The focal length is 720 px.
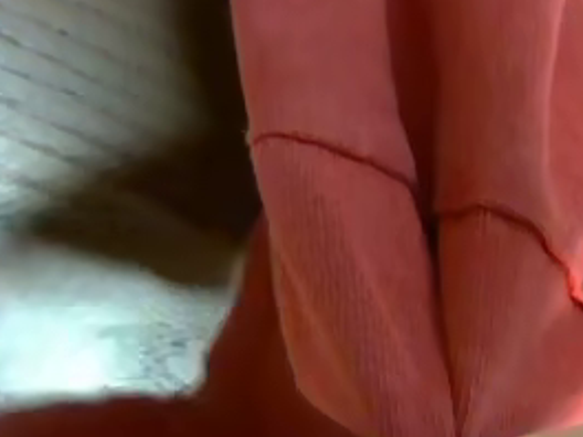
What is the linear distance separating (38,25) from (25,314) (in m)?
0.076

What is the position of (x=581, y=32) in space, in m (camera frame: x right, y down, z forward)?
(0.089, -0.058, 0.209)

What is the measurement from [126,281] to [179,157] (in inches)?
1.49

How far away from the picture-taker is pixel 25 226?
198 millimetres

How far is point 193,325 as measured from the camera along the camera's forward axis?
0.218m

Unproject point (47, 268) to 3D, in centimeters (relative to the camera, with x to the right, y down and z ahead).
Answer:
(-6.2, 1.3, 20.3)

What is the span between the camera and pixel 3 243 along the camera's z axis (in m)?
0.199

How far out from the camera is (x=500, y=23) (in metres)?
0.162

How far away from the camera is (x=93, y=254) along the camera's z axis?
0.670 feet

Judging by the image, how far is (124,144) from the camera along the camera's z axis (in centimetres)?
19.6

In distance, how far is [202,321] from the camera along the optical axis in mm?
218

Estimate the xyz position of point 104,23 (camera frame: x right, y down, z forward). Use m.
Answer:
(-0.044, -0.047, 0.184)

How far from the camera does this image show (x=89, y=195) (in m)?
0.199

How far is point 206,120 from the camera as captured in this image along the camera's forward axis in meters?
0.198

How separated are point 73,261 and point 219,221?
0.127ft

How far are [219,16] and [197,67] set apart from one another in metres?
0.014

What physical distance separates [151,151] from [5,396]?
0.261 feet

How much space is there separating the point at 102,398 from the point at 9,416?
0.078 ft
